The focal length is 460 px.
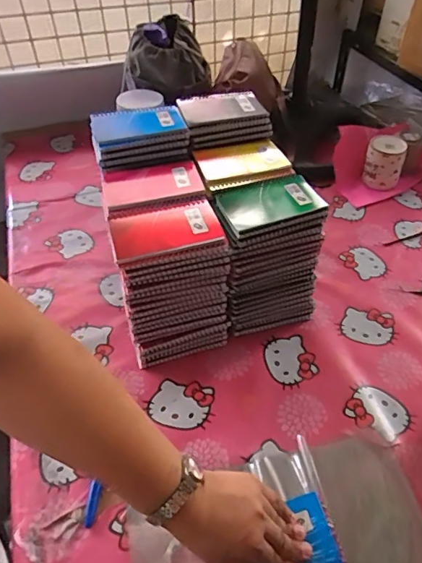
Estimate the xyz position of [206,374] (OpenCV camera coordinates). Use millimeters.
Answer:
(-5, 133, 684)

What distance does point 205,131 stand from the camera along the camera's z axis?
0.705 m

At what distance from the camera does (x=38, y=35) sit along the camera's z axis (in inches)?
40.00

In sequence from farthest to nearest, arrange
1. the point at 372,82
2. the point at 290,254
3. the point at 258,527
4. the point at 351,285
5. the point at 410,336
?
the point at 372,82 > the point at 351,285 > the point at 410,336 > the point at 290,254 > the point at 258,527

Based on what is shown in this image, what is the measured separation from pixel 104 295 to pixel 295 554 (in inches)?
18.79

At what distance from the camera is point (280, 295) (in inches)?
27.33

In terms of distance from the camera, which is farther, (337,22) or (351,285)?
(337,22)

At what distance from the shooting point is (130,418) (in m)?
0.414

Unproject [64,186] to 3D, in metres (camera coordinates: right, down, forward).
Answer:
(-0.306, -0.204, 0.985)

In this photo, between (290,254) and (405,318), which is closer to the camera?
(290,254)

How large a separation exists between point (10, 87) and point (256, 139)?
0.665 meters

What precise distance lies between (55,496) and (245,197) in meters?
0.434

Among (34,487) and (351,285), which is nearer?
(34,487)

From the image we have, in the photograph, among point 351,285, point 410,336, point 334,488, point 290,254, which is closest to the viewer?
point 334,488

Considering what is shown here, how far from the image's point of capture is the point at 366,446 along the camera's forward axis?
596 mm

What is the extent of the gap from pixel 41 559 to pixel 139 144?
51.9 cm

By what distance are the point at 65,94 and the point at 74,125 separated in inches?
2.93

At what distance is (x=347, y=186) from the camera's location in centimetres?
96.7

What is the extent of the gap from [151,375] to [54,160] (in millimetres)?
624

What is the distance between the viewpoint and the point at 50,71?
1.067m

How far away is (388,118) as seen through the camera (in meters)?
1.330

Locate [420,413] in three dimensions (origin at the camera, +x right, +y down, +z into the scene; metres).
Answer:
(0.291, 0.182, 0.628)

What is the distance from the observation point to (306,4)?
93.8 centimetres
